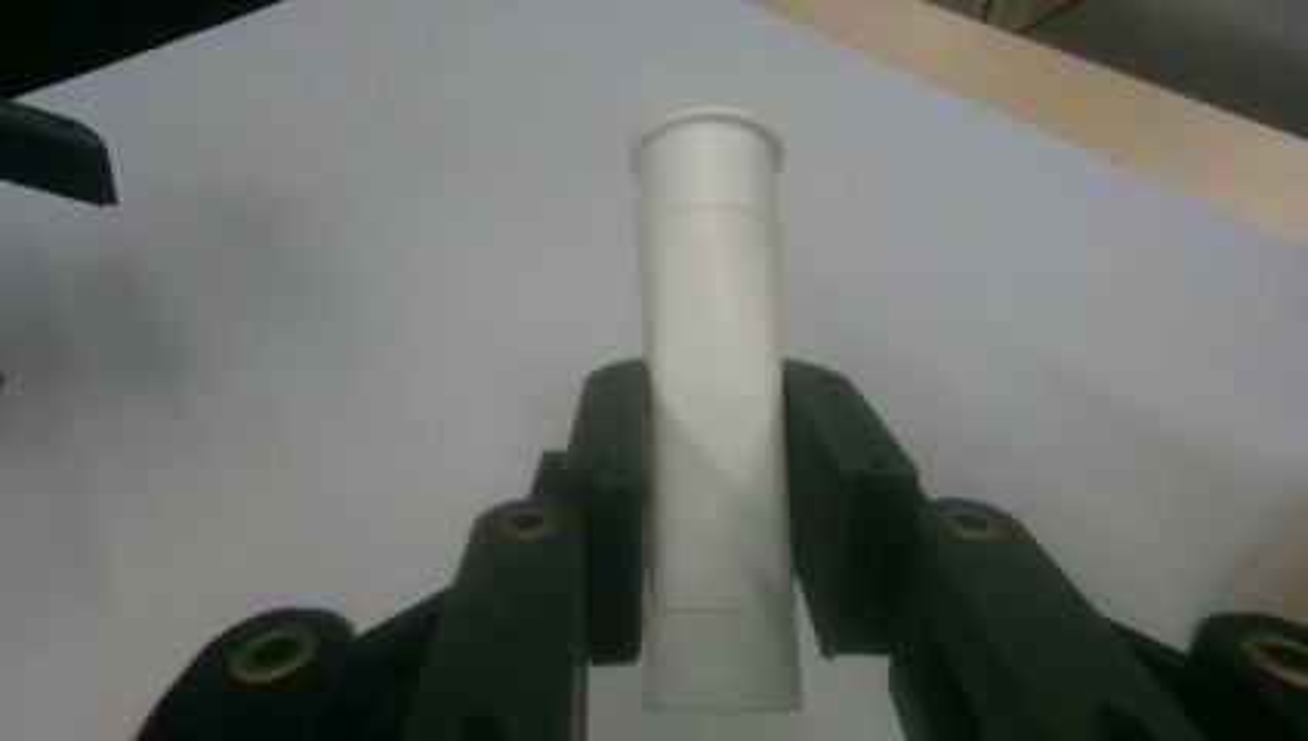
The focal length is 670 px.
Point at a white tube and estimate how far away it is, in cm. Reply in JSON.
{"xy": [720, 649], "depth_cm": 8.2}
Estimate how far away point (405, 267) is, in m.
0.244
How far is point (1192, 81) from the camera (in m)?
1.431
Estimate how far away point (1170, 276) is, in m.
0.213
